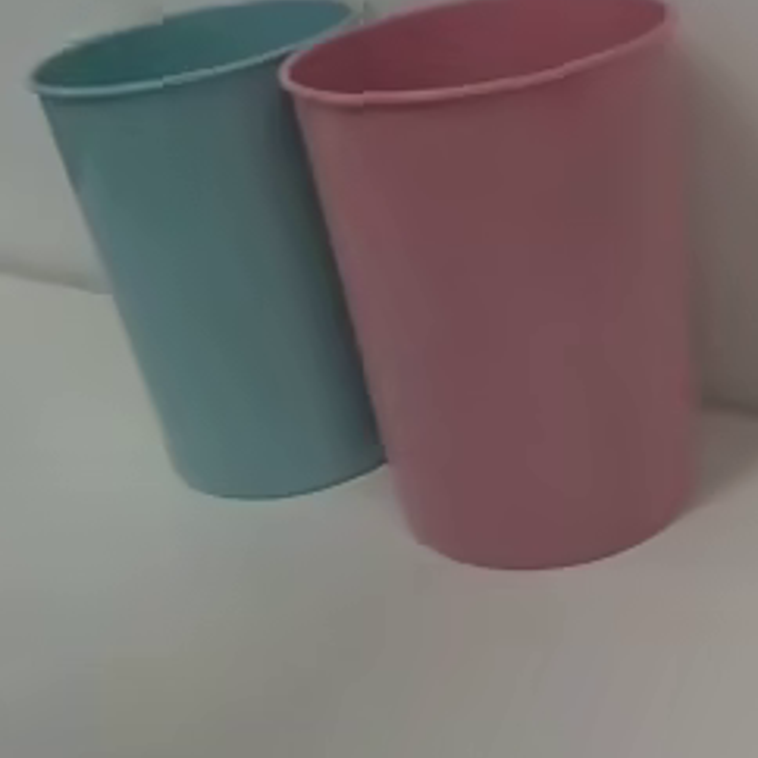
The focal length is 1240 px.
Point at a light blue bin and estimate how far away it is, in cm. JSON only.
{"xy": [217, 261], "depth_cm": 57.2}
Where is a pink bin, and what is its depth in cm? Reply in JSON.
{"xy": [524, 292], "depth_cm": 48.9}
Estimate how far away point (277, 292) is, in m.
0.585
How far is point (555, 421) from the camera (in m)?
0.522
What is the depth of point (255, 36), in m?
0.666
